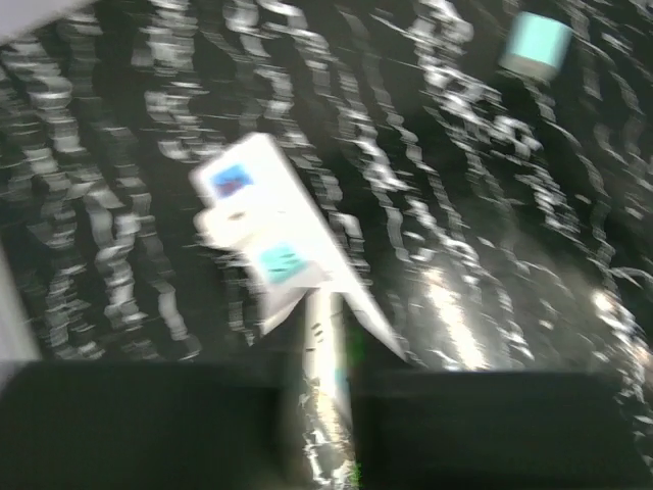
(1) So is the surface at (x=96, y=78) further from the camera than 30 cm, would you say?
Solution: Yep
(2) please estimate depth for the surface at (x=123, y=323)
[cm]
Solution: Roughly 39.6 cm
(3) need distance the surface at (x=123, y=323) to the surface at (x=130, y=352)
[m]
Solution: Roughly 0.030 m
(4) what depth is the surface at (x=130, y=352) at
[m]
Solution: Roughly 0.394 m
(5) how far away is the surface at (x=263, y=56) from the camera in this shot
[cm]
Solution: Roughly 40.5 cm
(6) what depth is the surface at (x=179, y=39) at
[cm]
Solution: Roughly 41.1 cm
